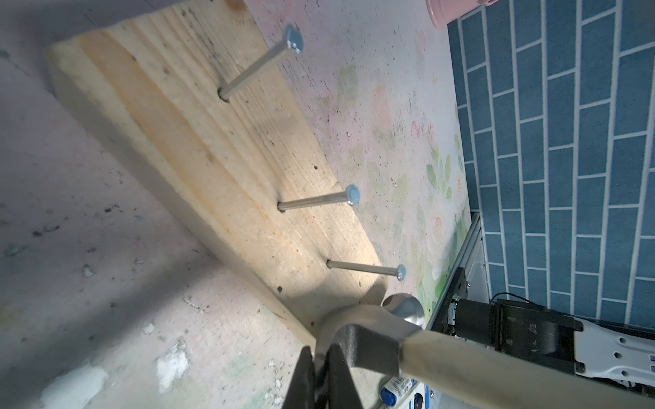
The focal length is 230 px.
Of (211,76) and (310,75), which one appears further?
(310,75)

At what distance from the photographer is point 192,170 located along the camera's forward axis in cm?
9.0

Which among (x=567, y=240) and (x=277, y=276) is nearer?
(x=277, y=276)

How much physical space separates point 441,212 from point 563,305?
1.595ft

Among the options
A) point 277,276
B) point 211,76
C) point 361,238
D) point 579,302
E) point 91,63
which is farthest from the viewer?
point 579,302

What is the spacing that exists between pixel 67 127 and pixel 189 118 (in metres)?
0.052

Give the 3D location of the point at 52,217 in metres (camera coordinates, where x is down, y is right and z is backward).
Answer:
(-0.001, -0.105, -0.090)

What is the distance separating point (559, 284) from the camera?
566 millimetres

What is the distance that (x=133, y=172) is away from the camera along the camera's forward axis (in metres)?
0.100

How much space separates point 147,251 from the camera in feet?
0.365

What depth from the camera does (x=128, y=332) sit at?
10.6 centimetres

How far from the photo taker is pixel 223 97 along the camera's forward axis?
0.095 meters

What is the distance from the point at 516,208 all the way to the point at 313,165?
637 mm

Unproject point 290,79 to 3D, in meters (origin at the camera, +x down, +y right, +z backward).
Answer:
(-0.097, -0.023, -0.171)

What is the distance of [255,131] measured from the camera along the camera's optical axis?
0.108 meters

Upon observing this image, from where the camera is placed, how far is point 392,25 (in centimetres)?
28.4

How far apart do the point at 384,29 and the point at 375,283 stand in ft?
0.893
